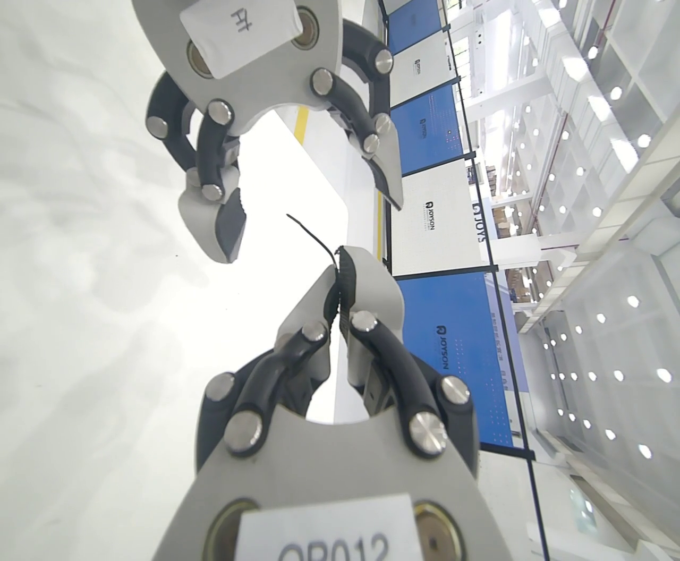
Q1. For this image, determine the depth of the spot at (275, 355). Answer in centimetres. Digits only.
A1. 7.5

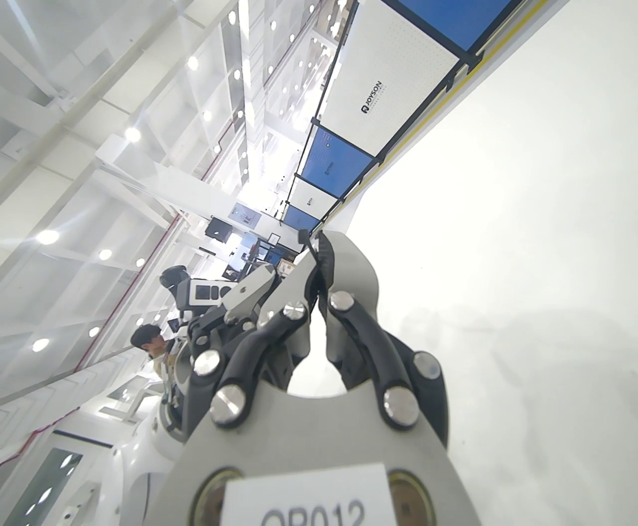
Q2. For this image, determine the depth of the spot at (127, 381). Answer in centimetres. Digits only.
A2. 441.6

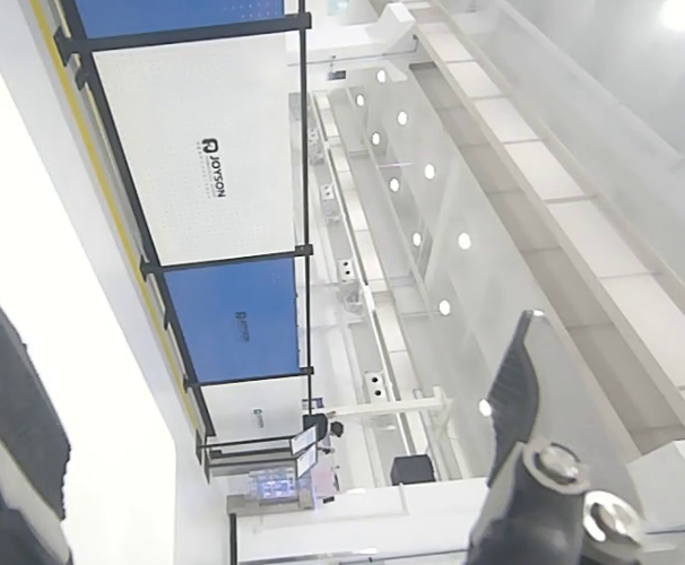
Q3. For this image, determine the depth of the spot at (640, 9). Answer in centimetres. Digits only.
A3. 386.1

